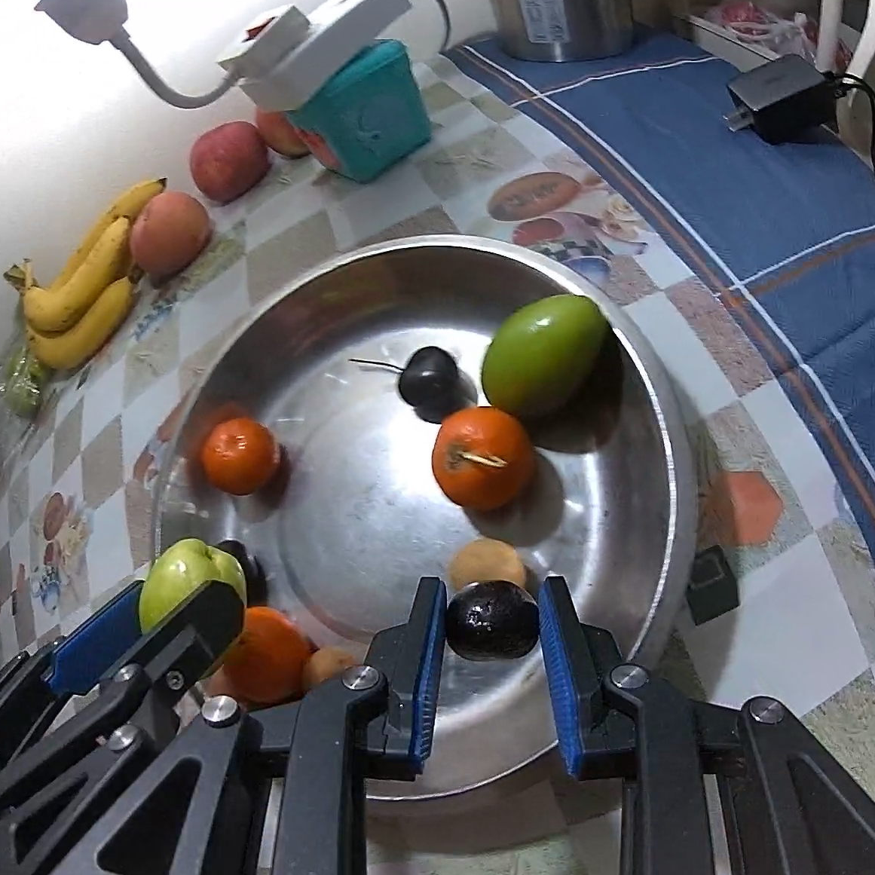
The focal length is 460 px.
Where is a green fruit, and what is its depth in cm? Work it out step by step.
Position in the image: (546, 350)
Endpoints: (500, 328), (585, 377)
Size in the image = sqrt((585 - 500)^2 + (377 - 328)^2) = 98 px
Real size ≈ 3.5 cm
Depth = focal length * real size / size in the image = 460 * 3.5 / 98 = 16.4 cm
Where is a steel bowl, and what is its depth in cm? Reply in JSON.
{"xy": [357, 520], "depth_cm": 19.4}
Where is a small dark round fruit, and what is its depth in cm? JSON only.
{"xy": [491, 622], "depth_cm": 11.6}
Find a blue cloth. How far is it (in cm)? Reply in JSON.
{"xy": [792, 234], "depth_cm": 18.3}
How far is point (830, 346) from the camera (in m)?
0.164
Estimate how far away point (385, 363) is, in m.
0.212
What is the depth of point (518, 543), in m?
0.174
